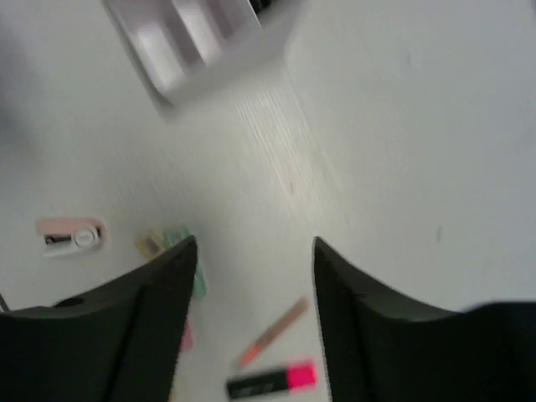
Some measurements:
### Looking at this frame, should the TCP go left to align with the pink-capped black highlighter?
no

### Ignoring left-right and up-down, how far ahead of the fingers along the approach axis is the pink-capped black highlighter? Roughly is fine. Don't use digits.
six millimetres

